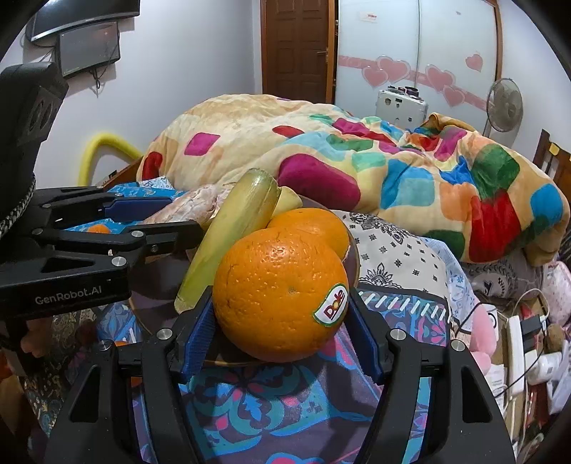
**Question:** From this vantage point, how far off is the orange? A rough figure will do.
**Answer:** 85 millimetres

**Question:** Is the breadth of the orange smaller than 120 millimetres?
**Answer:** Yes

